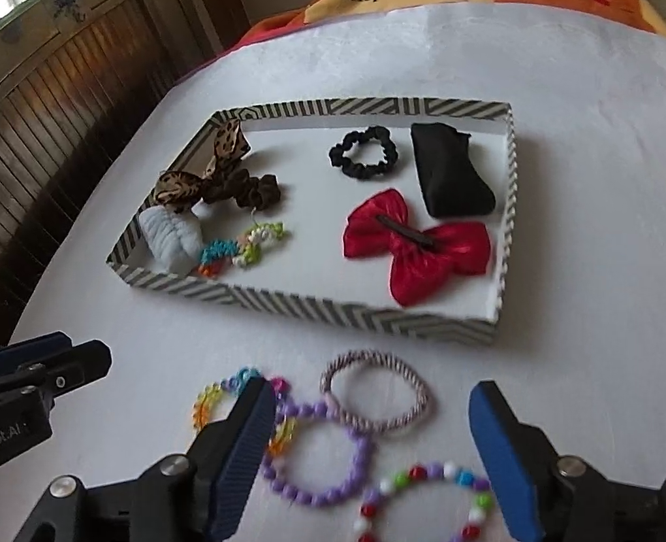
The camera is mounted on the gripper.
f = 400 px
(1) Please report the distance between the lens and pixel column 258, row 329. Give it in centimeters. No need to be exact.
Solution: Depth: 28 cm.
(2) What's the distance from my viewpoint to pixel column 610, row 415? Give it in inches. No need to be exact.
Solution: The camera is 7 in from pixel column 610, row 415.
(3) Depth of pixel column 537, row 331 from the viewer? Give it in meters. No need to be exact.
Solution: Roughly 0.23 m from the viewpoint.
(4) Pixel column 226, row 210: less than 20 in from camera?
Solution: Yes
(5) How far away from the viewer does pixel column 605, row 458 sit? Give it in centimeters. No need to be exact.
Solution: I'd say 17 cm.
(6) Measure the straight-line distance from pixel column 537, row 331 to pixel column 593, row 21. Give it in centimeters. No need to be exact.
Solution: roughly 41 cm
